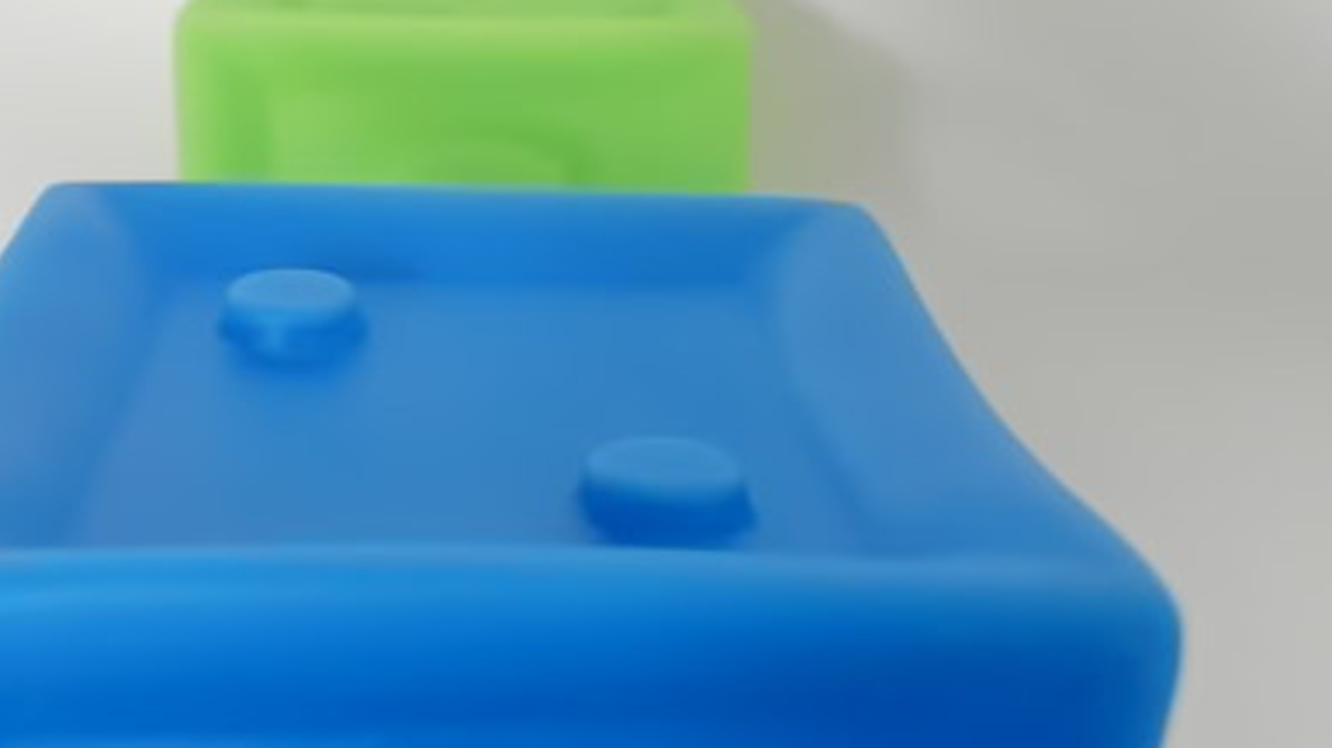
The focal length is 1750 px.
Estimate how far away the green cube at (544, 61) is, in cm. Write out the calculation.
Physical span ≈ 5.3 cm
Endpoints: (177, 55), (748, 65)
Span in pixels = √((748 − 177)² + (65 − 55)²) = 571 px
Depth = focal length × physical span / span in pixels = 1750 × 5.3 / 571 = 16.2 cm
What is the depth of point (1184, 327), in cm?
22.2
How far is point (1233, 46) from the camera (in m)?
0.212
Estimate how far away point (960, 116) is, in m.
0.215
